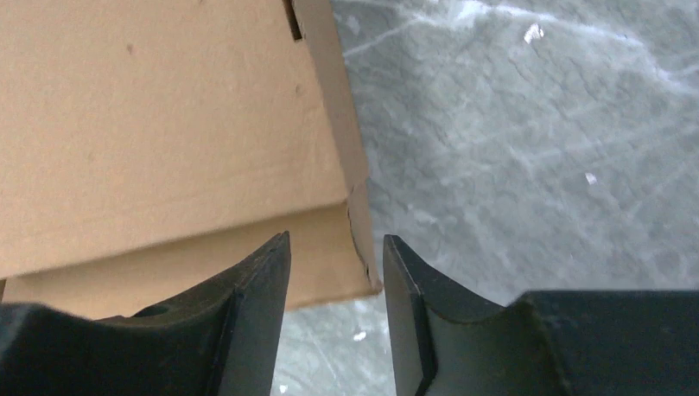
1. The spot at (288, 68) and the spot at (398, 277): which one is nearer to the camera?
The spot at (398, 277).
2. The spot at (309, 99) and the spot at (66, 188): which one is nearer to the camera?
The spot at (309, 99).
3. The spot at (351, 194) and the spot at (528, 230): which one is nearer to the camera?
The spot at (351, 194).
4. Roughly how far is the spot at (288, 68) from the spot at (309, 99) in the actual scene?
1.4 centimeters.
